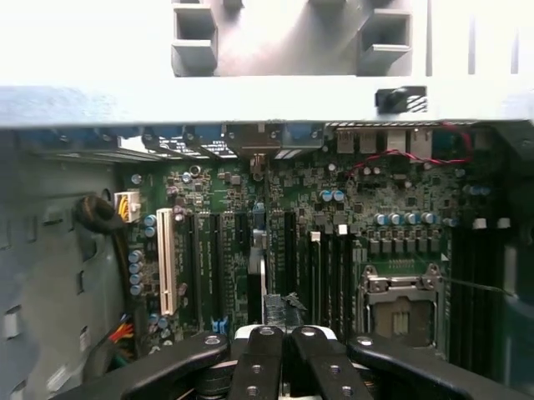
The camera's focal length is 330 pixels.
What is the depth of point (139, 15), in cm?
27.2
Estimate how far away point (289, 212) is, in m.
0.270
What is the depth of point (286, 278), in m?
0.276
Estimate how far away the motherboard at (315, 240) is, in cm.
27.9
